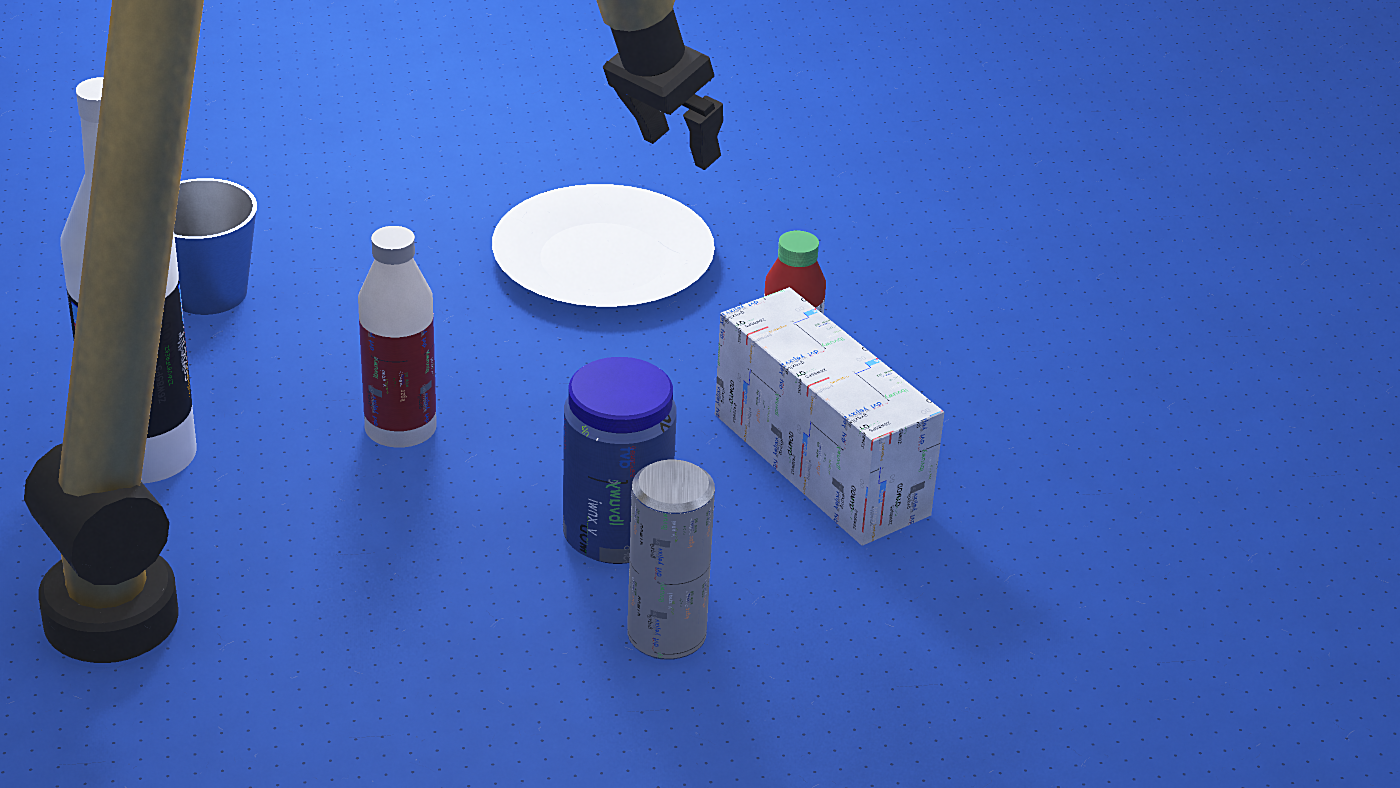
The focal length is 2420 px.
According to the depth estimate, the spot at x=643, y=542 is 155 cm from the camera.
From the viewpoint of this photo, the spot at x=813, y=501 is 174 cm away.
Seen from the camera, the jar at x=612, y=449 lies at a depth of 161 cm.
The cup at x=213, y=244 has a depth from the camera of 185 cm.
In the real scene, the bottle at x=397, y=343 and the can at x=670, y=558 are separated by 30 cm, point to point.
